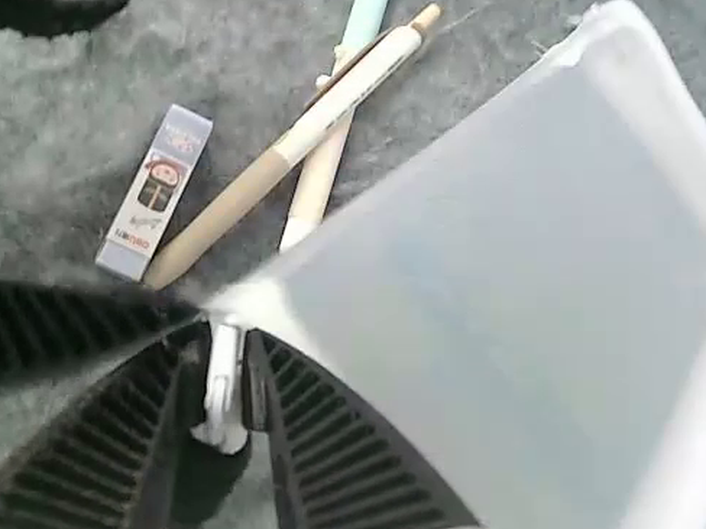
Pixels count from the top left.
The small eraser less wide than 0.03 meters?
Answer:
Yes
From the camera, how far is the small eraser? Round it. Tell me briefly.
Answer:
The small eraser appears at a camera distance of 0.21 meters.
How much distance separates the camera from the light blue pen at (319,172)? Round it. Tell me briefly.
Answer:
From the viewpoint of this photo, the light blue pen at (319,172) is 0.24 meters away.
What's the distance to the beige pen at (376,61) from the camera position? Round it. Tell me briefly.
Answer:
From the viewpoint of this photo, the beige pen at (376,61) is 0.24 meters away.
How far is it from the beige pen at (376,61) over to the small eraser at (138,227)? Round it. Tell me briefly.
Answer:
Going straight from the beige pen at (376,61) to the small eraser at (138,227) covers 0.11 meters.
